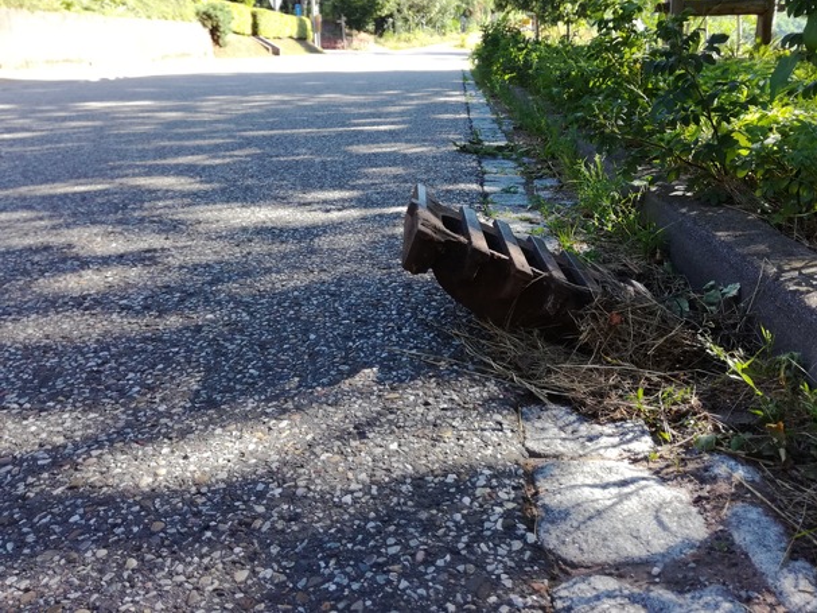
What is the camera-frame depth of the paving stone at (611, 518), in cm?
144.2
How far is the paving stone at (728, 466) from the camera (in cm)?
159.8
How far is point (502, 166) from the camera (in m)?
4.953
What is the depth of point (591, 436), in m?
1.755
